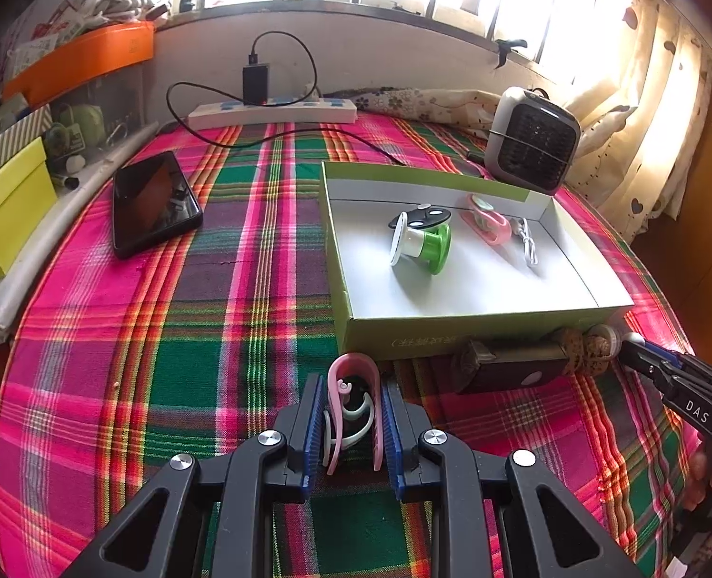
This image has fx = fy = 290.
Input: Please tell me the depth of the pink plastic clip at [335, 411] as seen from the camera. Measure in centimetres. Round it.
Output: about 10 cm
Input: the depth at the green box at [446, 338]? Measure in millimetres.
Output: about 128 mm
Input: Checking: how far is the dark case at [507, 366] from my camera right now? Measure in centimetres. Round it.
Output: about 12 cm
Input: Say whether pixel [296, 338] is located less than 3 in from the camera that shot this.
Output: nope
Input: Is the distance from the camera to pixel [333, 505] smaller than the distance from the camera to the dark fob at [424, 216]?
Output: yep
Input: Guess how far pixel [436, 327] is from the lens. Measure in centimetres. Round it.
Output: about 12 cm
